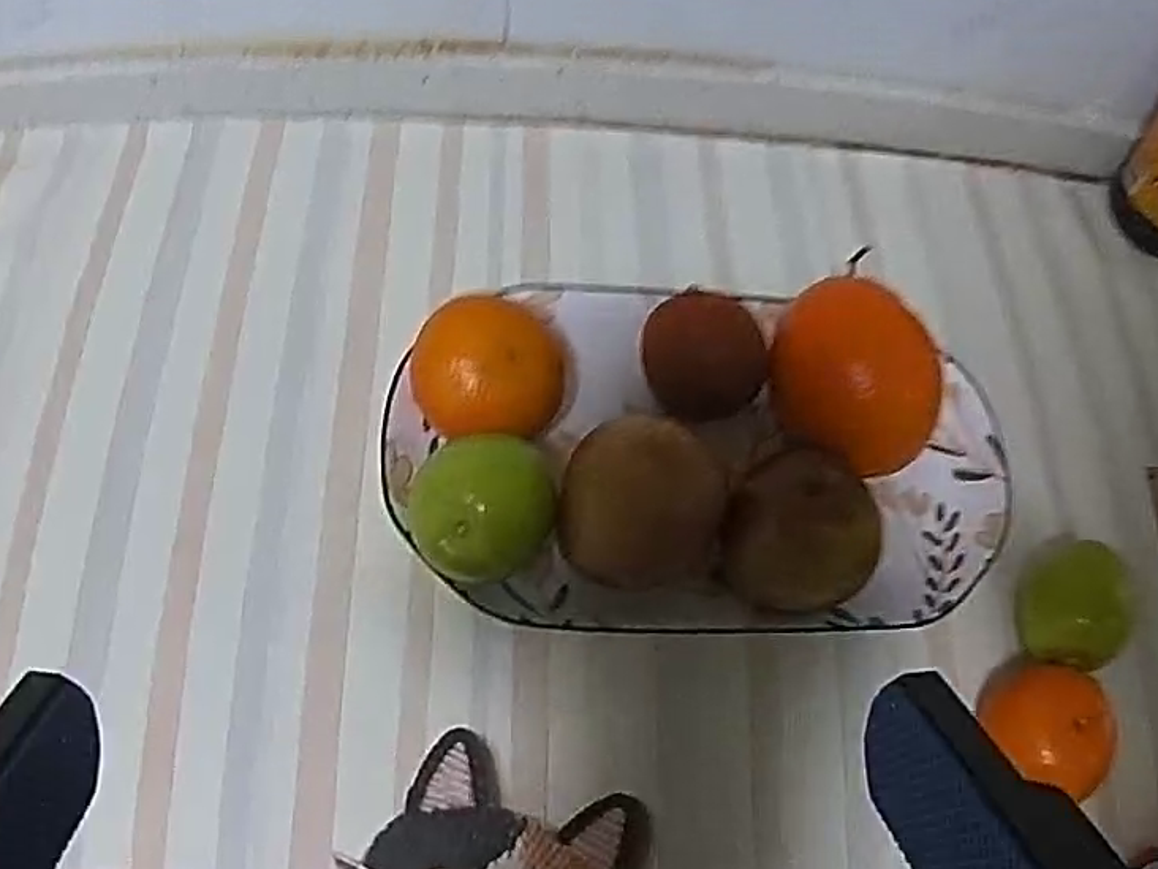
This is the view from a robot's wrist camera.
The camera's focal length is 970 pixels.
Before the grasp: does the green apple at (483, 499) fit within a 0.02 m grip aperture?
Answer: No.
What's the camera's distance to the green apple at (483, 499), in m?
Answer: 0.336
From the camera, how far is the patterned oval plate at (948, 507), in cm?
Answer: 39.3
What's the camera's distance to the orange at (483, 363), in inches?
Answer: 14.5
